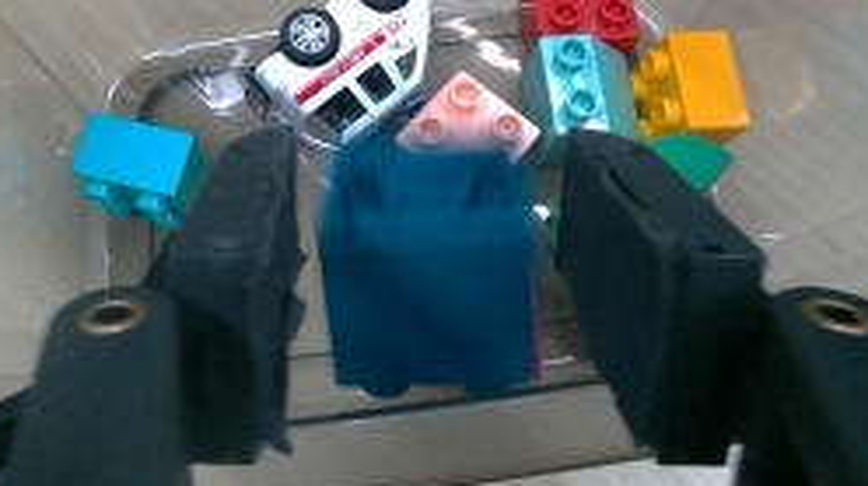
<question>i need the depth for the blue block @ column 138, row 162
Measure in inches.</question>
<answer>About 8.5 in.</answer>
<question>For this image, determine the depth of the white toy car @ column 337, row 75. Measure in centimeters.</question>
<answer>About 21.6 cm.</answer>
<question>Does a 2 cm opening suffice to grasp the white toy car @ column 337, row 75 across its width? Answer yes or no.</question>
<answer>No.</answer>
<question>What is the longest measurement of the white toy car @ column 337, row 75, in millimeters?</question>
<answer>About 54 mm.</answer>
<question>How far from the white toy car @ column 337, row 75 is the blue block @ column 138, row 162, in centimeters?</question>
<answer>About 6.2 cm.</answer>
